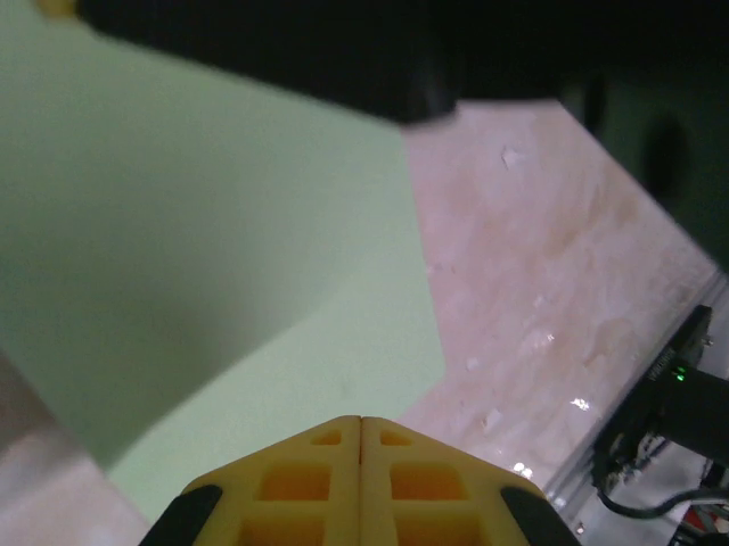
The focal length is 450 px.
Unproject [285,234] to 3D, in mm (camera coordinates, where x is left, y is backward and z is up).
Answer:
(17, -105, 10)

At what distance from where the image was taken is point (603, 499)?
34.6cm

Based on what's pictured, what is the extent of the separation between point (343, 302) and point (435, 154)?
5.1cm

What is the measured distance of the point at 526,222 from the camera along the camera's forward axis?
172 millimetres

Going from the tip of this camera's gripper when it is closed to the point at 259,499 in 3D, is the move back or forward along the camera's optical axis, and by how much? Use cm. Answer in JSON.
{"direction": "back", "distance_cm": 3.1}

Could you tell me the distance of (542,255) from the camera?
0.188 metres

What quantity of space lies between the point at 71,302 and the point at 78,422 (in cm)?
2.5

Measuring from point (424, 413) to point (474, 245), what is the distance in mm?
64

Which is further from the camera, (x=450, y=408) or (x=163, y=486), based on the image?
(x=450, y=408)

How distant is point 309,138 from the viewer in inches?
4.00

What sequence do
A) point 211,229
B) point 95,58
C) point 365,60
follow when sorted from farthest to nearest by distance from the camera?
point 211,229
point 95,58
point 365,60

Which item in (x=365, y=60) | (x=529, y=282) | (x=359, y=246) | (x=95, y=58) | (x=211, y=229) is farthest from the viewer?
(x=529, y=282)

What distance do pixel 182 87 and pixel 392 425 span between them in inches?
2.93

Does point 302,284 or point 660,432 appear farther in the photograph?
point 660,432

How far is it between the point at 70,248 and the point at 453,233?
107 mm

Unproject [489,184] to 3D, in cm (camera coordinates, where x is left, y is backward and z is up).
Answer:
(-4.4, -15.0, 3.1)

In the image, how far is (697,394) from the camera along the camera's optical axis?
1.107 ft

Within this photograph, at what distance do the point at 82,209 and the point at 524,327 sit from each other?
0.173 metres

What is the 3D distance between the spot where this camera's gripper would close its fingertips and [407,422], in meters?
0.069

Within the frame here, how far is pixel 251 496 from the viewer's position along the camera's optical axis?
63 mm

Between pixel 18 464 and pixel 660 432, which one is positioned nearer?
pixel 18 464

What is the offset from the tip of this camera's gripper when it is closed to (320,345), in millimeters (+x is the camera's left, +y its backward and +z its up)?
(11, -28, 16)

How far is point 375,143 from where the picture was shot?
114 mm

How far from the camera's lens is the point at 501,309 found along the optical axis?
17.8 cm

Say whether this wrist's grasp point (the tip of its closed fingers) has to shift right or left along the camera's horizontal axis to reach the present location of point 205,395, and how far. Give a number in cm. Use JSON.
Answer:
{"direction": "left", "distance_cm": 3.6}

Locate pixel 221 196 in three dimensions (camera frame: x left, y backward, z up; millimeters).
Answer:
(28, -92, 17)

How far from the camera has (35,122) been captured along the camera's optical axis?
0.070m
